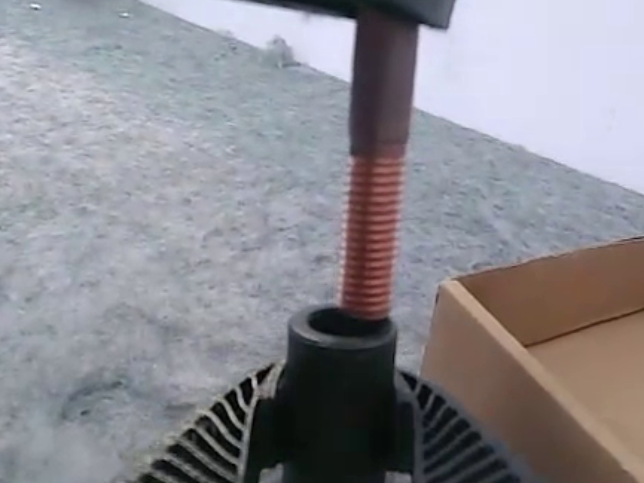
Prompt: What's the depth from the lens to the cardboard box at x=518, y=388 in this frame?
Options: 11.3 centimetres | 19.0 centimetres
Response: 19.0 centimetres

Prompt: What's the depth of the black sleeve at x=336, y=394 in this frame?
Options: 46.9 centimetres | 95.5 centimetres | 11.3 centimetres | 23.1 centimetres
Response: 11.3 centimetres

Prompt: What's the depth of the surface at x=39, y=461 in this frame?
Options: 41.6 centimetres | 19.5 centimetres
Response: 19.5 centimetres

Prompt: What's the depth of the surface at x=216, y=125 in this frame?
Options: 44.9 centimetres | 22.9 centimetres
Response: 44.9 centimetres

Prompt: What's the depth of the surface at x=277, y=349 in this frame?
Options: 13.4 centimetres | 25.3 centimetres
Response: 25.3 centimetres

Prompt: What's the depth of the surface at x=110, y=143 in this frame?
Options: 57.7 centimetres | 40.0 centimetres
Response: 40.0 centimetres

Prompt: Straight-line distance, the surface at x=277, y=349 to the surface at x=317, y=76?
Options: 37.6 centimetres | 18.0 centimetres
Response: 37.6 centimetres

